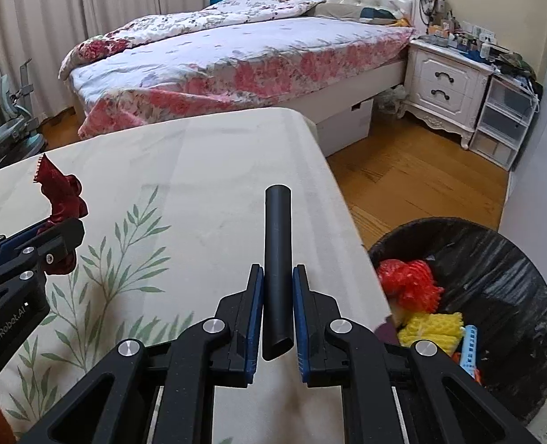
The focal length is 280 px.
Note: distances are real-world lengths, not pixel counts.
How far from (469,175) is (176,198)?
5.008ft

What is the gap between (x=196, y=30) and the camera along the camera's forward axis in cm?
114.9

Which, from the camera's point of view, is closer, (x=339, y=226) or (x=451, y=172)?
(x=339, y=226)

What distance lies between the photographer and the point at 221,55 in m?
0.667

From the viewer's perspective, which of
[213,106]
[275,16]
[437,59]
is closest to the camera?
[213,106]

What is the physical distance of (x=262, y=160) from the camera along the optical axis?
26.5 cm

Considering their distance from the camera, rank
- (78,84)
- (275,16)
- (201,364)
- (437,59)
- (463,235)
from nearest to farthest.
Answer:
1. (201,364)
2. (463,235)
3. (78,84)
4. (437,59)
5. (275,16)

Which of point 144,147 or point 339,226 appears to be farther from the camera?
point 144,147

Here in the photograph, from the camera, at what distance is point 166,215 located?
22.2 cm

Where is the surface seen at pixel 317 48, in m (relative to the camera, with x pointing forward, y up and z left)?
(0.841, 0.623, -0.155)

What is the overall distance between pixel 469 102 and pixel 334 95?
91.5 cm

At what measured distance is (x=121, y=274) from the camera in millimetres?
183

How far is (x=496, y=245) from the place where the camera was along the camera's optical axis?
0.870 feet

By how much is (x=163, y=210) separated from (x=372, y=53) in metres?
1.279

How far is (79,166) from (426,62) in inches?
67.78

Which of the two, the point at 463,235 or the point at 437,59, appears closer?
the point at 463,235

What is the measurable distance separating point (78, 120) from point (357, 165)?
218.0 cm

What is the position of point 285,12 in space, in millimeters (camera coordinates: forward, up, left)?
(1391, 1336, -72)

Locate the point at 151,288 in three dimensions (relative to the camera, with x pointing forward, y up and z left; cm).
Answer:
(17.5, -4.7, 8.5)

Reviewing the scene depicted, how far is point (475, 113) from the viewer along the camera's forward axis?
47.41 inches

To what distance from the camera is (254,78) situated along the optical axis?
2.394ft

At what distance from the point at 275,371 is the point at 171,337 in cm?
6.6

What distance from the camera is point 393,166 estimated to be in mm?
1270
